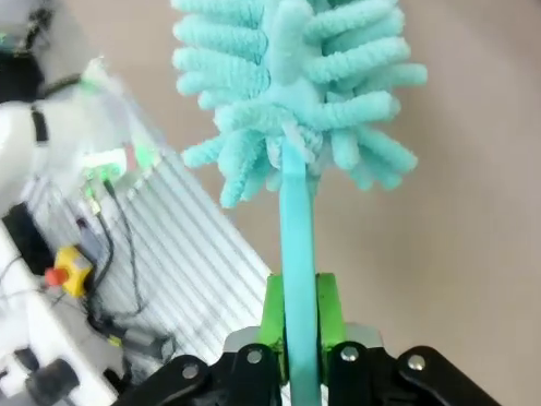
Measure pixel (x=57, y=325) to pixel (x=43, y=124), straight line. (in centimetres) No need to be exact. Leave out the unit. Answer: 44
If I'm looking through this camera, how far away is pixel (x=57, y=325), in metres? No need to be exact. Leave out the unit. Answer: 0.72
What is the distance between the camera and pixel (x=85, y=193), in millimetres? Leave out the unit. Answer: 659
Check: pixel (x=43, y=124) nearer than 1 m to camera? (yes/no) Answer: yes
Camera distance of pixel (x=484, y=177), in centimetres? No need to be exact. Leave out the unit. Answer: 34
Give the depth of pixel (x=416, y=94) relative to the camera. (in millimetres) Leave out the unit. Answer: 348
